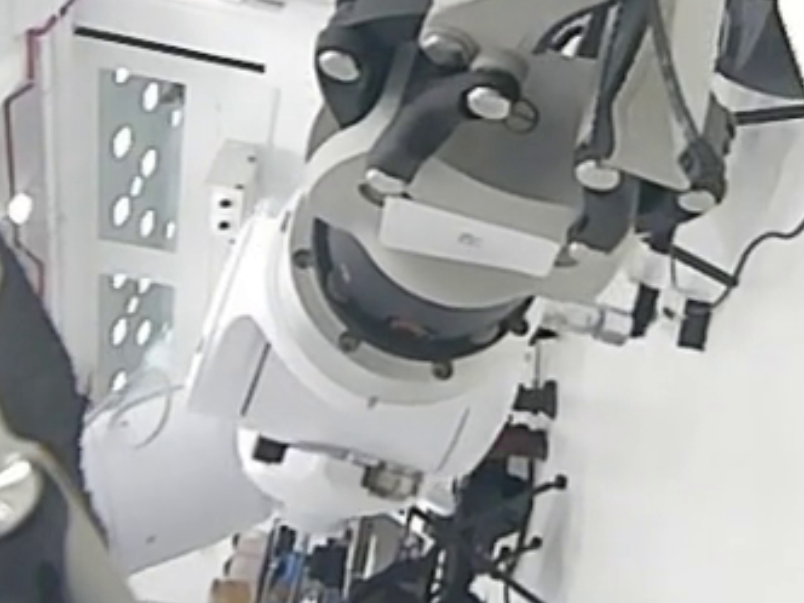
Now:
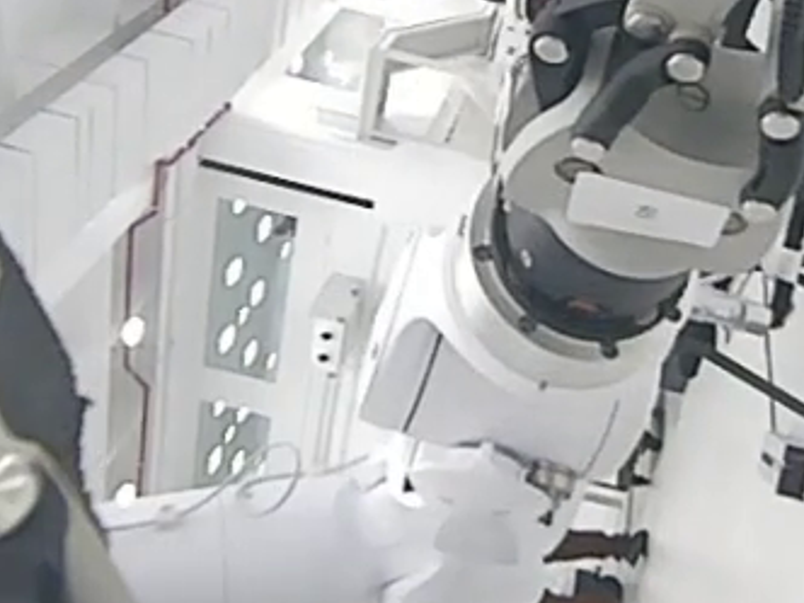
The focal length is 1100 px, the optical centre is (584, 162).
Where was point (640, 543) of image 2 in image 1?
[548, 393]
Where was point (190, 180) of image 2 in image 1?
[66, 49]
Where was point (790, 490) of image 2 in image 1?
[690, 341]
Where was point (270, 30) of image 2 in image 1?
out of view
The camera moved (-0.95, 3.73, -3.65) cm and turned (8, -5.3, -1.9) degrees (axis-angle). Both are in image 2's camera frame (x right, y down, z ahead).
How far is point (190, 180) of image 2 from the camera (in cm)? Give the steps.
Same point in image 1: (66, 49)
Lens distortion: too large to triangulate
Depth: about 559.9 cm
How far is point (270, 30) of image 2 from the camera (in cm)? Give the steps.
Same point in image 1: out of view, so can't triangulate
Depth: about 582.3 cm
